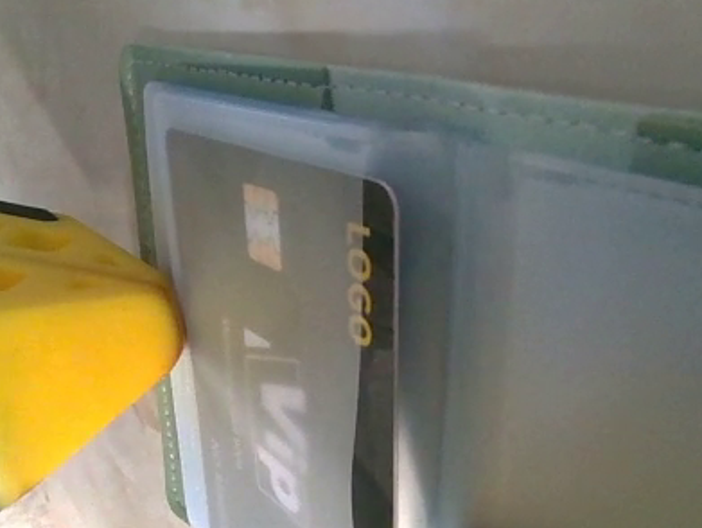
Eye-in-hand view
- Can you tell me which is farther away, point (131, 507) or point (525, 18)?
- Point (131, 507)
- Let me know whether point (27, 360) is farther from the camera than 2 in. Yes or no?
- Yes
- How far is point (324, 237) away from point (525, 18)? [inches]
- Roughly 1.4 in
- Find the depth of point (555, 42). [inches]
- Roughly 2.8 in
